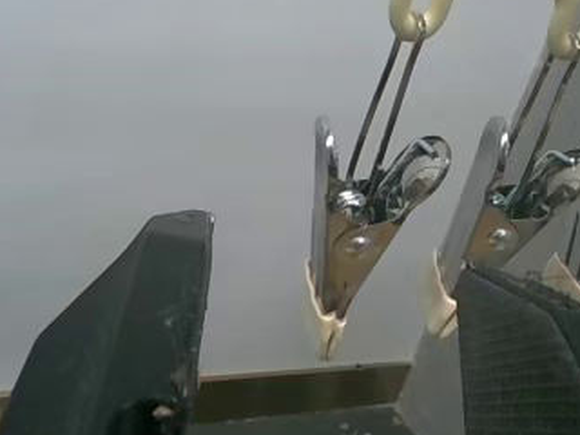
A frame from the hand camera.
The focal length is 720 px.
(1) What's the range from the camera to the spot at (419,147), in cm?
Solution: The camera is 18.2 centimetres from the spot at (419,147).
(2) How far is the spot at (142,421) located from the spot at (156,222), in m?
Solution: Best guess: 0.033 metres.
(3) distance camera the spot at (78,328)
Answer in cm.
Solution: Estimated at 7.1 centimetres.
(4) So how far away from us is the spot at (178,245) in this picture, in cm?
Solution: That's 8.2 centimetres.
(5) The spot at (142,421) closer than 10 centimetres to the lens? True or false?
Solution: true
